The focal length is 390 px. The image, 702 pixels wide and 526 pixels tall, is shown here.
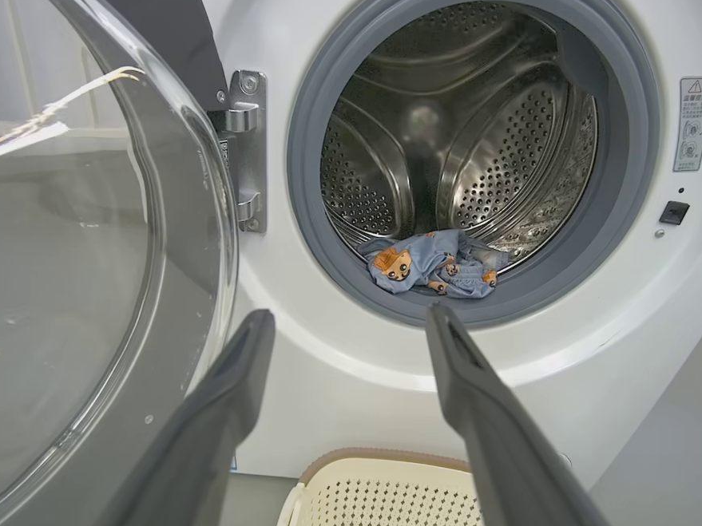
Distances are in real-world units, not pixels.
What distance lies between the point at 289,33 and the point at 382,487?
1.562 ft

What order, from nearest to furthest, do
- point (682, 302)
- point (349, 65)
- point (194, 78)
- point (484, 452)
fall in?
1. point (484, 452)
2. point (194, 78)
3. point (349, 65)
4. point (682, 302)

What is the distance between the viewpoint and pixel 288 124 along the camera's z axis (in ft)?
1.005

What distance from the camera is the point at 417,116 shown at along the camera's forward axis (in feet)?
1.912

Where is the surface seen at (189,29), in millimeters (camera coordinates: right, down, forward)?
(-89, -129, 209)

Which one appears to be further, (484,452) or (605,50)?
(605,50)

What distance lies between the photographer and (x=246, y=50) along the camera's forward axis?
27.6 centimetres

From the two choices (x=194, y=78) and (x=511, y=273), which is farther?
(x=511, y=273)

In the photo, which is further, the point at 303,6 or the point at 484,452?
the point at 303,6

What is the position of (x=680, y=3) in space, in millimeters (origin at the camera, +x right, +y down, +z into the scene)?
(231, -183, 250)

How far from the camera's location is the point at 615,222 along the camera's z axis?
339 mm

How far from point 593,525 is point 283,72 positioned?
12.02 inches

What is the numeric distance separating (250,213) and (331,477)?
0.308 m

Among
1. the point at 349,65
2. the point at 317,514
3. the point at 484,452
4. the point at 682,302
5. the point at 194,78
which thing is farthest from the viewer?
the point at 317,514

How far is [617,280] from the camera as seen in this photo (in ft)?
1.219

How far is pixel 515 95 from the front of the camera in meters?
0.552

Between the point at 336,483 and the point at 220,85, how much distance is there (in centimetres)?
42.3

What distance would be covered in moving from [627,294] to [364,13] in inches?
13.98

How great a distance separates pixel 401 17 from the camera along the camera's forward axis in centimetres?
26.3

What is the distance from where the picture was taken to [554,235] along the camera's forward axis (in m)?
0.404

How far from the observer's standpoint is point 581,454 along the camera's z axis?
48.3 centimetres

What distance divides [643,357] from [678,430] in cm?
44.6

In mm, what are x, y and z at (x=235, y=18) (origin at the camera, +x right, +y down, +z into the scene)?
(-78, -166, 257)
